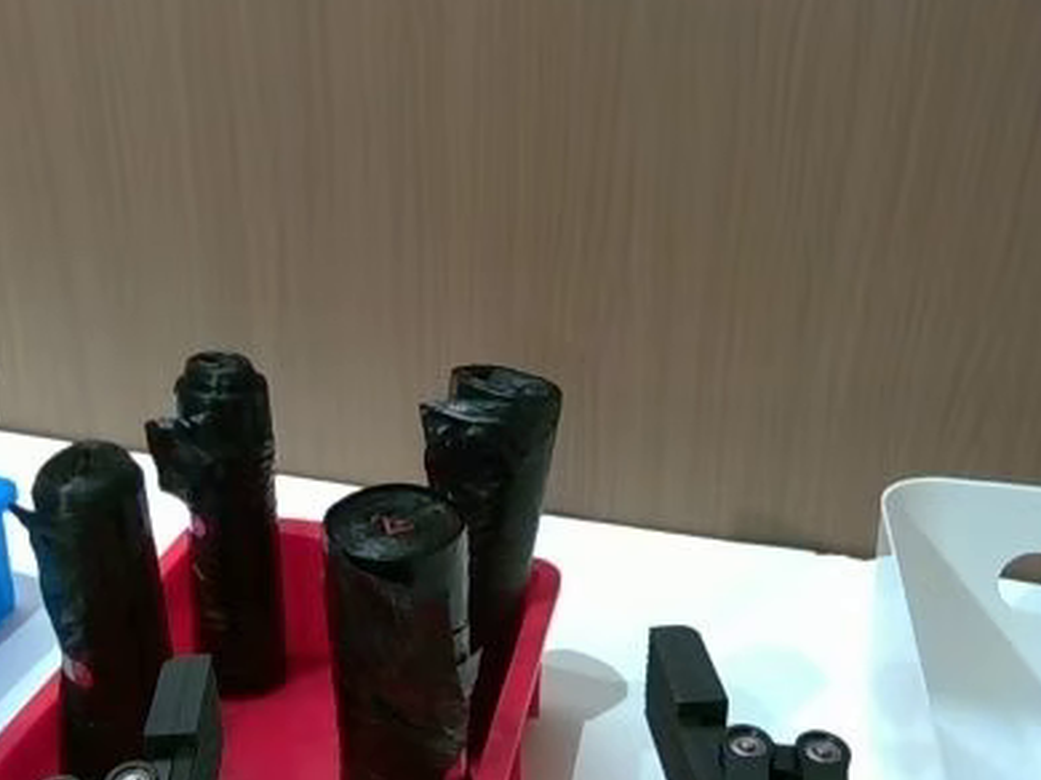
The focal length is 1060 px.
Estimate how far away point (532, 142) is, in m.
0.572
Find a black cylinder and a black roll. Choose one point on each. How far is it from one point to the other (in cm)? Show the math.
Black cylinder: pixel (393, 535), depth ≈ 32.2 cm
Black roll: pixel (89, 530), depth ≈ 34.7 cm
Offset in the image plane ≈ 10.1 cm
Depth offset = 34.7 - 32.2 = 2.5 cm
Straight-line distance = √(offset in the image plane² + depth offset²) = √(10.1² + 2.5²) = 10.4 cm
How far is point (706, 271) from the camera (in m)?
0.568
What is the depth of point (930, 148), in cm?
51.2
